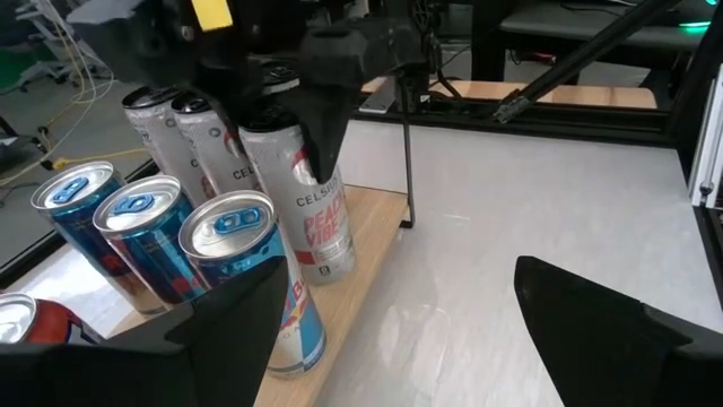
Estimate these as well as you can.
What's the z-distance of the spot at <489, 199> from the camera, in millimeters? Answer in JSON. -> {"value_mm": 449}
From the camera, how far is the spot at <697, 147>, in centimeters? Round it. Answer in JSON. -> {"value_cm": 41}
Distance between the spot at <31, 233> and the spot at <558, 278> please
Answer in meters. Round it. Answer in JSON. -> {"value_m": 2.85}
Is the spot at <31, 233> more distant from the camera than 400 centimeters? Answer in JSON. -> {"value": false}
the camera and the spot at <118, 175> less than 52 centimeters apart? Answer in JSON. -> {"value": true}
